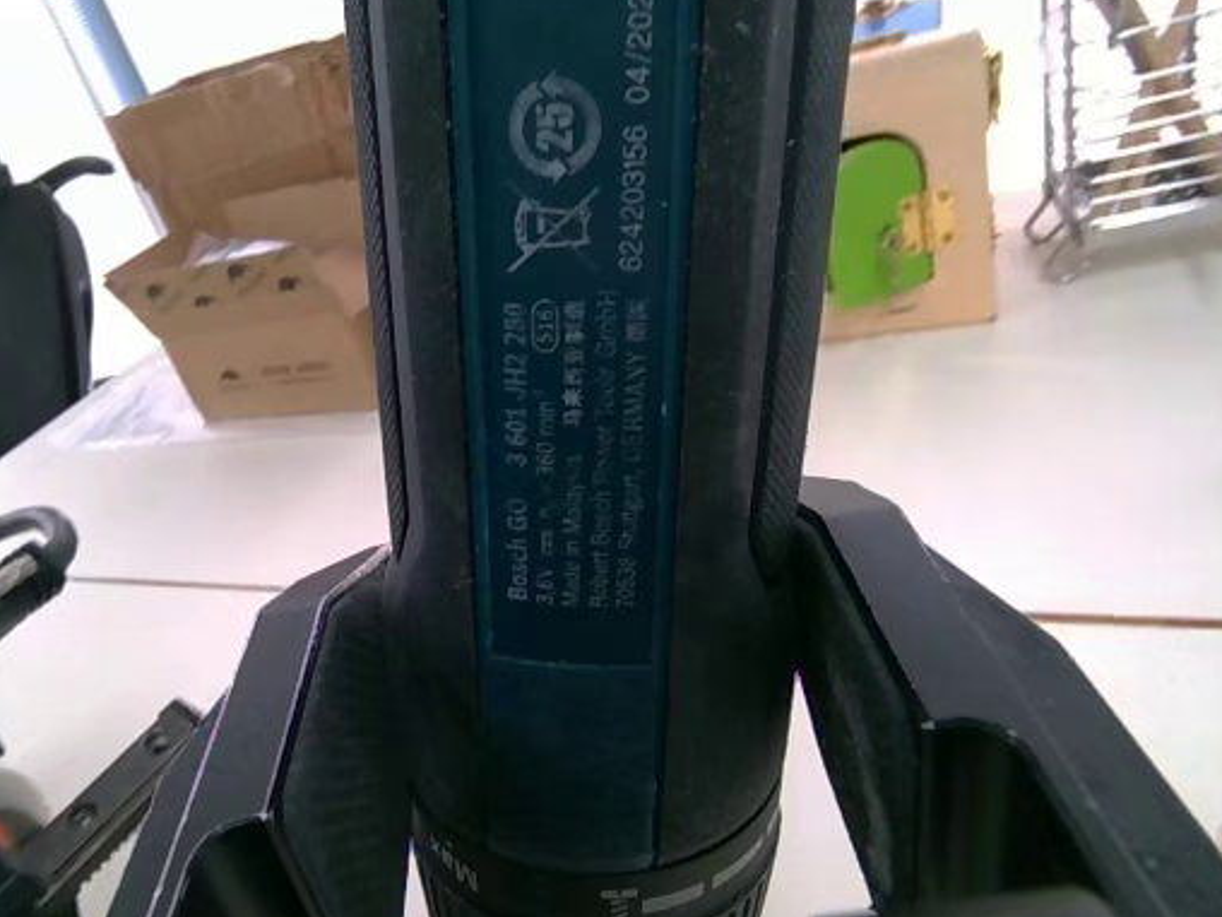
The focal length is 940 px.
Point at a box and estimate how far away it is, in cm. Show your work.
Position in the image: (912, 239)
Edges: (909, 30), (909, 328)
Size in the image = 328 - 30 = 298 px
Actual size ≈ 12.5 cm
Depth = focal length * actual size / size in the image = 940 * 12.5 / 298 = 39.4 cm
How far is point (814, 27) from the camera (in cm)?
6.0
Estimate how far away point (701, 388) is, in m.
0.065
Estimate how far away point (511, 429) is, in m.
0.067
